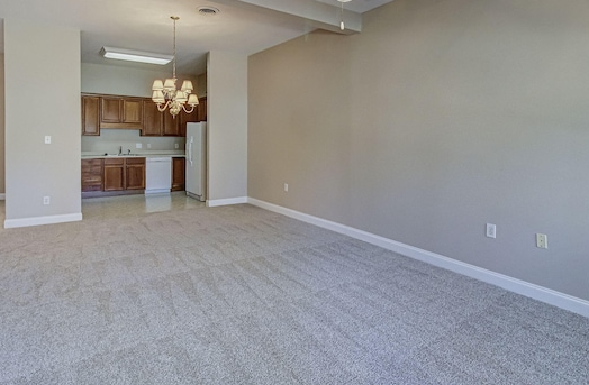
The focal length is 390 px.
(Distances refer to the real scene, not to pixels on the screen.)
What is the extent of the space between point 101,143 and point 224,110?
3107 mm

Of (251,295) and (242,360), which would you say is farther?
(251,295)

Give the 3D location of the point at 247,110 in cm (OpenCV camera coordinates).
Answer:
(-84, -148, 707)

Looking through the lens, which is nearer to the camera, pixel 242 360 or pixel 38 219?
pixel 242 360

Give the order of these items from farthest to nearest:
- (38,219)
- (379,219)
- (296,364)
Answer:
(38,219), (379,219), (296,364)

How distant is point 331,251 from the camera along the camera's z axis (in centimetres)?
425

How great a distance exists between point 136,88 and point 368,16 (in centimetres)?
556

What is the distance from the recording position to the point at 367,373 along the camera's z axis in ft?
6.75

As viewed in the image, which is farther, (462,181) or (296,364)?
(462,181)

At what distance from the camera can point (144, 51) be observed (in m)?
6.45

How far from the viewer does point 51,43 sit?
5.20 meters

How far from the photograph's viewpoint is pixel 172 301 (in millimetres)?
2924

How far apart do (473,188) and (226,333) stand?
2494 millimetres

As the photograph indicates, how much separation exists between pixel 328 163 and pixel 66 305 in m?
3.45

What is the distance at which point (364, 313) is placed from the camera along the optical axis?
9.05ft

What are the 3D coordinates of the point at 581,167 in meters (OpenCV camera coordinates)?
(2.08, -0.18, 2.81)

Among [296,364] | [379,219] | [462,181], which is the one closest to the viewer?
[296,364]

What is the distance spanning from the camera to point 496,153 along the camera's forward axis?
3327mm

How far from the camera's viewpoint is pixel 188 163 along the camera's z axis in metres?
7.97

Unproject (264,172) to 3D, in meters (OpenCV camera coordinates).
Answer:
(-0.51, -0.34, 6.70)

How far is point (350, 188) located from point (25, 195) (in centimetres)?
428

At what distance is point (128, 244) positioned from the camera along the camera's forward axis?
442cm

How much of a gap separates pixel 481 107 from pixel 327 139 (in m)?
2.20
